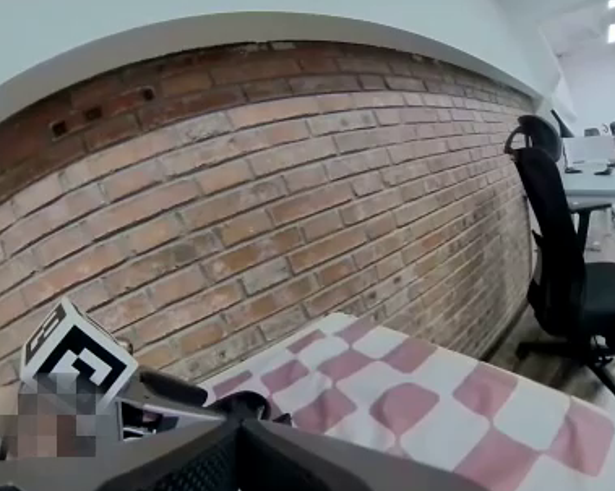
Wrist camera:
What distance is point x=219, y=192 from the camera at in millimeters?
493 mm.
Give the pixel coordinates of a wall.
x=263, y=200
